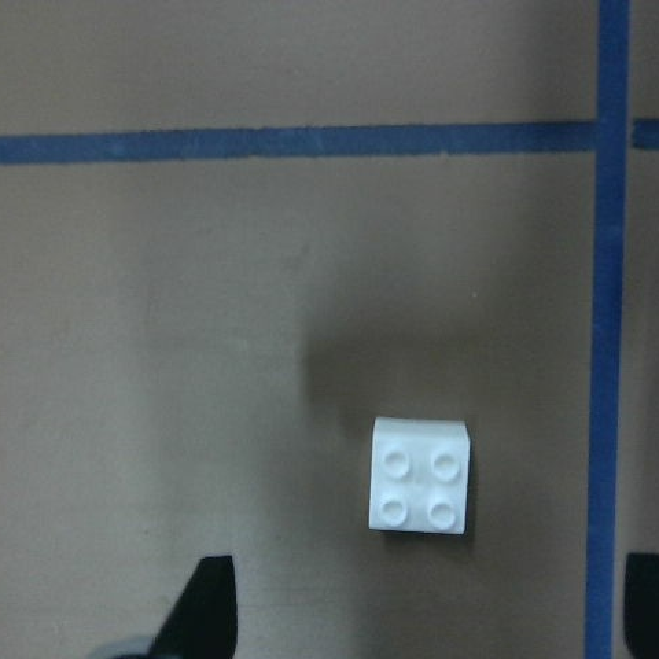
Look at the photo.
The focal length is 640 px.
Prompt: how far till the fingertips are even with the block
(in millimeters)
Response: 54 millimeters

